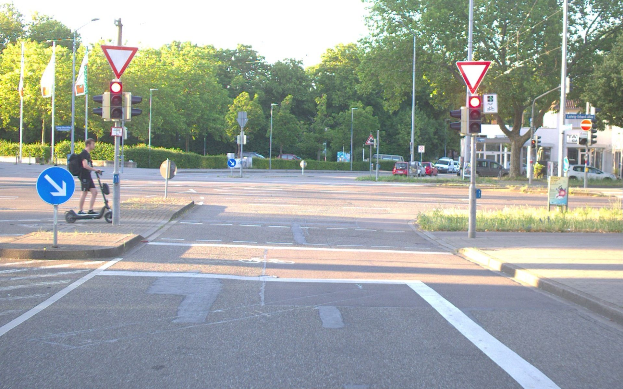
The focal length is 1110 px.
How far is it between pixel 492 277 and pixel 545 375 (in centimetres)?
786

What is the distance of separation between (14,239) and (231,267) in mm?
5984

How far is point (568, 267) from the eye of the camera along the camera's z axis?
16748 mm

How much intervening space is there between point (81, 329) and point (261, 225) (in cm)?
1628

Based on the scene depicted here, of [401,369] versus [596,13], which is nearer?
[401,369]

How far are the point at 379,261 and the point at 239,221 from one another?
9.49 m

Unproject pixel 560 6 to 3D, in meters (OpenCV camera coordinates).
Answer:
(17.40, -12.63, 76.93)

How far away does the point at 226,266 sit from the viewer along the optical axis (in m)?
16.7

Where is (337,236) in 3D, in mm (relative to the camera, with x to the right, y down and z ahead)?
(624, 995, 24368)

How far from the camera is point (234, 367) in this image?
8582 millimetres

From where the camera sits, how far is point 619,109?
69245 mm

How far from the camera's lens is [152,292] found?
42.9 feet

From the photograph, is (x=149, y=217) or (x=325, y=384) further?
(x=149, y=217)

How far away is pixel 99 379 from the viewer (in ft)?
26.1

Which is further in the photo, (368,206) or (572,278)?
(368,206)

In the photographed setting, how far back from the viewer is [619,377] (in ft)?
27.3

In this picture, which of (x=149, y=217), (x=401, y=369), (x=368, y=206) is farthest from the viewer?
(x=368, y=206)

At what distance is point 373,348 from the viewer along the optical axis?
9526 mm

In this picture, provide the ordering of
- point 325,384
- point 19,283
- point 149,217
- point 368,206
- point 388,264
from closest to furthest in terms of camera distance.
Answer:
1. point 325,384
2. point 19,283
3. point 388,264
4. point 149,217
5. point 368,206

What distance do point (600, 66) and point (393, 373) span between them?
7158cm

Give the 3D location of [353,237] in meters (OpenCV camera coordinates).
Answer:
(0.95, 1.01, 24.03)

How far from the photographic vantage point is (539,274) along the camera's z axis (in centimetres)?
1569

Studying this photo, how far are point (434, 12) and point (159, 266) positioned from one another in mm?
61047
